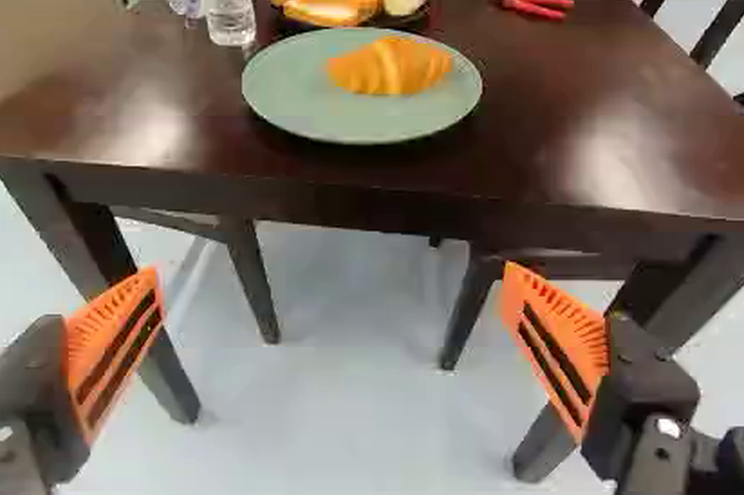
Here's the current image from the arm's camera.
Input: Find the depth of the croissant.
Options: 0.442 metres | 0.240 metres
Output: 0.442 metres
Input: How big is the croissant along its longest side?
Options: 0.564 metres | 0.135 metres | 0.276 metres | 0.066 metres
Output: 0.135 metres
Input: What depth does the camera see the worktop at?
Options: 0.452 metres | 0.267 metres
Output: 0.452 metres
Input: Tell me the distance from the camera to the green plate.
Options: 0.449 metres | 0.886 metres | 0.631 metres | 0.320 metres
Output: 0.449 metres
